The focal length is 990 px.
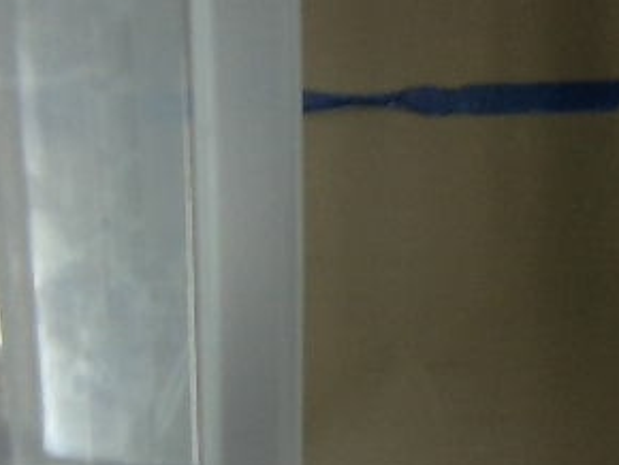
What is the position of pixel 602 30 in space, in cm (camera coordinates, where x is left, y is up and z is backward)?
(-9.2, 6.3, -30.0)

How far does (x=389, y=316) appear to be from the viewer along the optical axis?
337mm

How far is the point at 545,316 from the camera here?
1.079 feet

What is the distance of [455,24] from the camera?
30.6 centimetres

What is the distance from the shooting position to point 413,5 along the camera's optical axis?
1.006 ft

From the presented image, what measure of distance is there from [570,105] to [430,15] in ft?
0.175

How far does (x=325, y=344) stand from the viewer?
343 mm

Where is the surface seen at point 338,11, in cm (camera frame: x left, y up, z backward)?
(-0.9, 7.0, -31.1)

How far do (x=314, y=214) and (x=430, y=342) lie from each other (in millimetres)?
59

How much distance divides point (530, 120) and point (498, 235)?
0.040m

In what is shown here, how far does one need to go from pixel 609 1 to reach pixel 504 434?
0.152m

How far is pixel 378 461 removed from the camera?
0.353m

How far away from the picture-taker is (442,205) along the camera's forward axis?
32.4 centimetres

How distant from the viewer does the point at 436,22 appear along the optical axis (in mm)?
307

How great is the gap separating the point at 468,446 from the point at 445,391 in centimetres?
2.3

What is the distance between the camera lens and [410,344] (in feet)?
1.112

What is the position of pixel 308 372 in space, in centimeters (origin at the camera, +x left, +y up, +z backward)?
(0.0, -4.9, -34.7)

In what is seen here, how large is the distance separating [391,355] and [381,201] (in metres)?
0.055
